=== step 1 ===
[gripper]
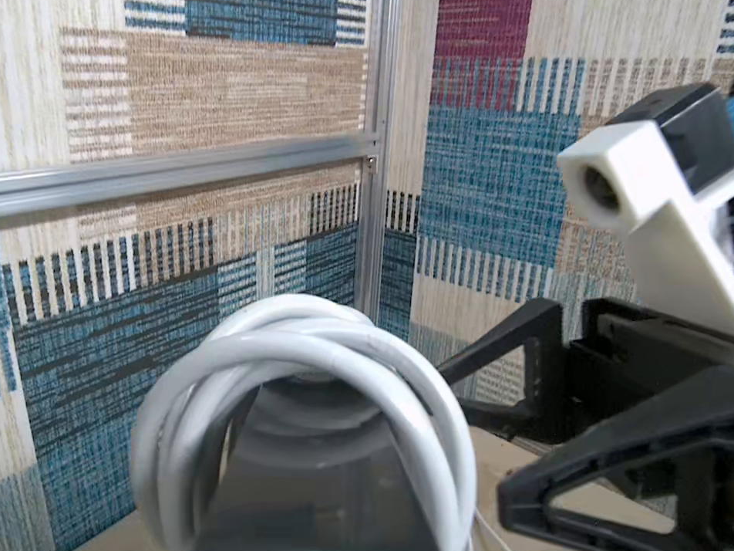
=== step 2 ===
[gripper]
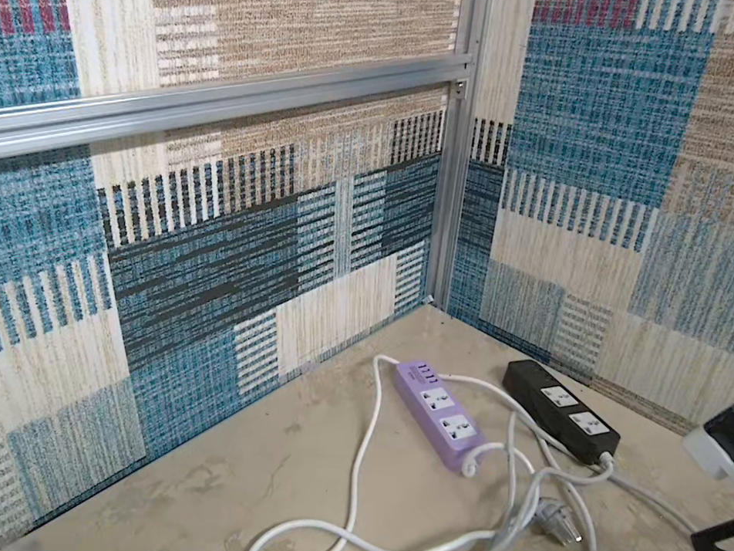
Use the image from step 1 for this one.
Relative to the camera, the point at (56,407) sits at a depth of 501 mm.
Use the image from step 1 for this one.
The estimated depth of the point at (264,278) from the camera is 729 mm.
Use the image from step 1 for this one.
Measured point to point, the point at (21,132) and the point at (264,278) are 366 mm apart.
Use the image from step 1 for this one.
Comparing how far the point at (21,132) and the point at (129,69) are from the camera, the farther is the point at (129,69).
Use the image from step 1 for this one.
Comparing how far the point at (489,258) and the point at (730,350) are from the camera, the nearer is the point at (730,350).
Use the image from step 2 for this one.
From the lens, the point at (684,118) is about 647 mm away.
